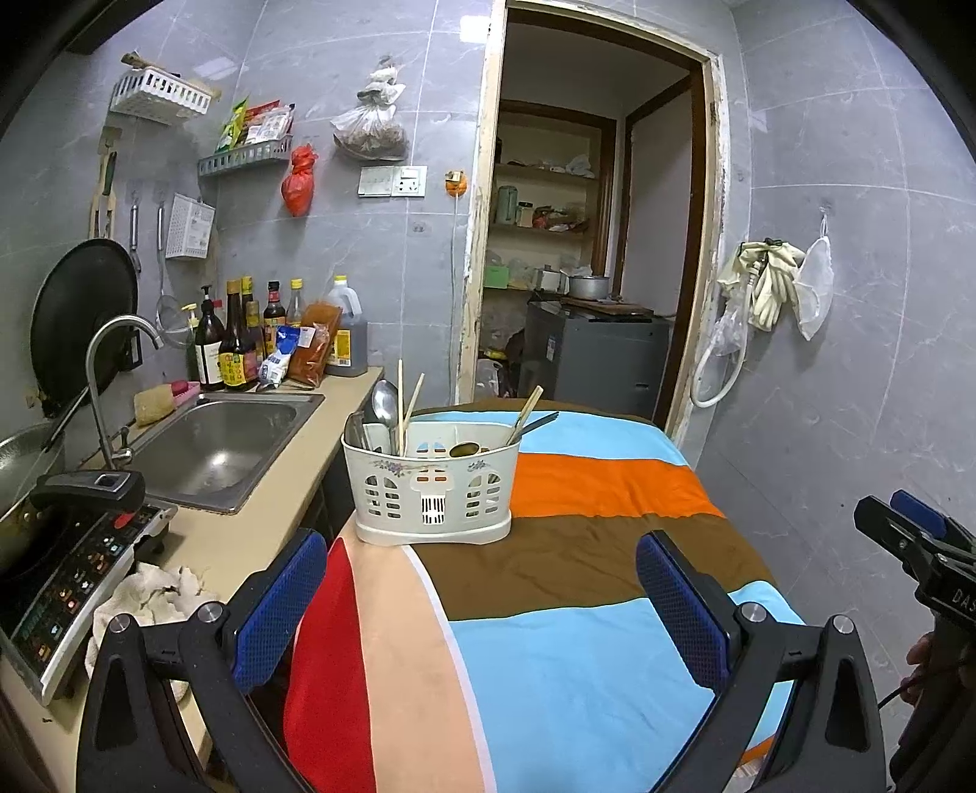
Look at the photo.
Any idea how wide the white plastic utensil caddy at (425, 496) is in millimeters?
It's about 175 millimetres across.
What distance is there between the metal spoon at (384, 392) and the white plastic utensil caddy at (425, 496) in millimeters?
It comes to 132 millimetres.
